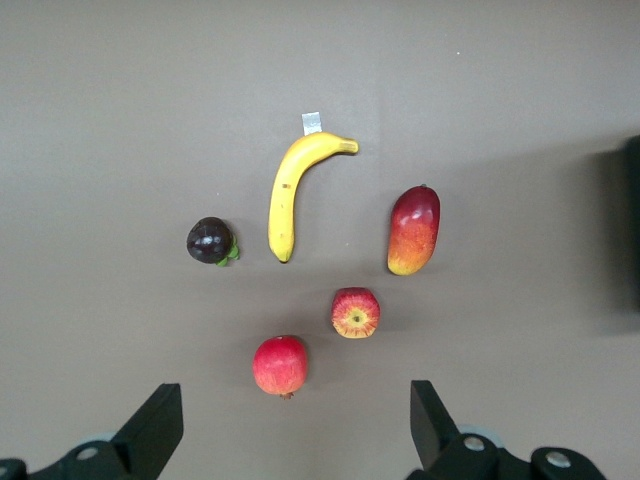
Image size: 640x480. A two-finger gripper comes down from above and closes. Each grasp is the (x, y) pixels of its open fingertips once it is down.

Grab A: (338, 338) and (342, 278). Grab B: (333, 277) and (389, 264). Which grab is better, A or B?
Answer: A

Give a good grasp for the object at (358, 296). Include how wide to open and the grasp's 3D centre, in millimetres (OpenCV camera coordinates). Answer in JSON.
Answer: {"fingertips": [[324, 310], [385, 310]], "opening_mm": 84, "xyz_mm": [44, 90, 530]}

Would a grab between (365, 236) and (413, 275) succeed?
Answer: No

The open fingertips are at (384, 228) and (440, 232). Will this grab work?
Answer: Yes

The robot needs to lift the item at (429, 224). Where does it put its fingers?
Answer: [[382, 227], [442, 232]]

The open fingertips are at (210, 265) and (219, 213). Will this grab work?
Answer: Yes

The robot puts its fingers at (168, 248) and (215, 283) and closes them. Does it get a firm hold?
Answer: No

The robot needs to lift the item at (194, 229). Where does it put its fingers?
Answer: [[200, 211], [229, 265]]

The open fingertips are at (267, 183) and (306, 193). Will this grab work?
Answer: Yes

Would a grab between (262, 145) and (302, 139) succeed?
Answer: No

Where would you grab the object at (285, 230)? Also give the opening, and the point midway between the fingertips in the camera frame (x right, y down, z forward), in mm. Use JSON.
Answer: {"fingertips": [[270, 173], [305, 195]], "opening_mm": 57, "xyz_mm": [-48, -82, 532]}

